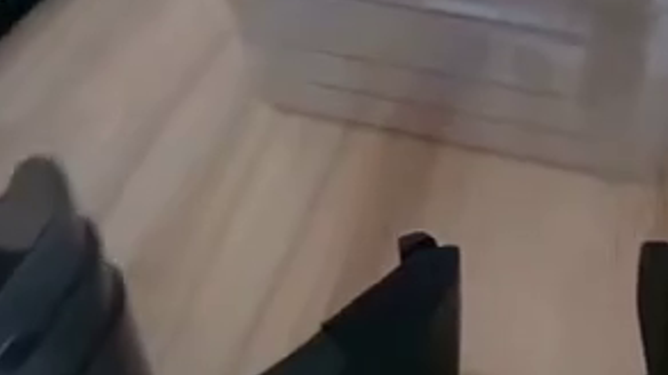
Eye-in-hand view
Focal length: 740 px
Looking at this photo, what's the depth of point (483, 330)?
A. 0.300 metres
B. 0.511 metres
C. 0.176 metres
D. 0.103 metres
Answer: A
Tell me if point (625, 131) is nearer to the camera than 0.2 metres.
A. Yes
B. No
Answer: B
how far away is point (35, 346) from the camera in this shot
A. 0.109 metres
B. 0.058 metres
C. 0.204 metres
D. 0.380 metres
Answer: C
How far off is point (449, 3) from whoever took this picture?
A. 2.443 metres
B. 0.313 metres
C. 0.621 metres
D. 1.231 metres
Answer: B
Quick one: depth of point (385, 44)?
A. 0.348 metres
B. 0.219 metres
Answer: A
